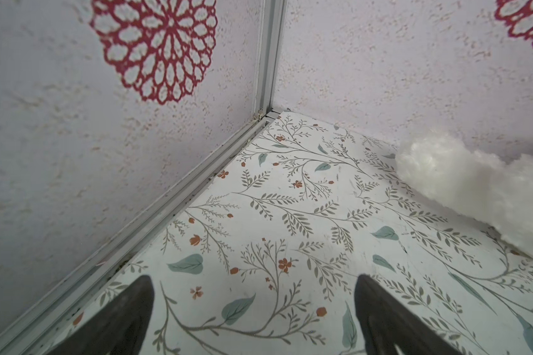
Query: is the gripper right of the white plush toy at <439, 169>
Result: no
Query: How far is the white plush toy at <439, 169> in front of your fingers, counting only the direction they point? Roughly is fine.
Result: Around 14 cm to go.
